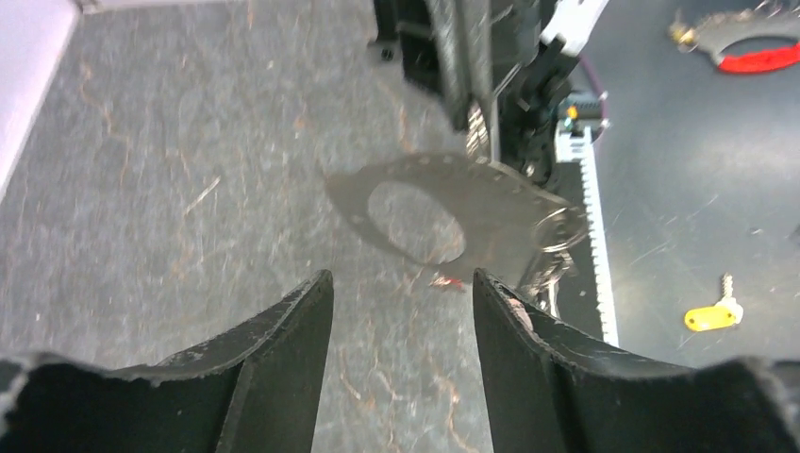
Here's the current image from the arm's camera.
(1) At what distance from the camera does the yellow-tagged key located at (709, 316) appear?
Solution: roughly 0.434m
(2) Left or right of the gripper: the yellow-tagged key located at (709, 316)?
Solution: right
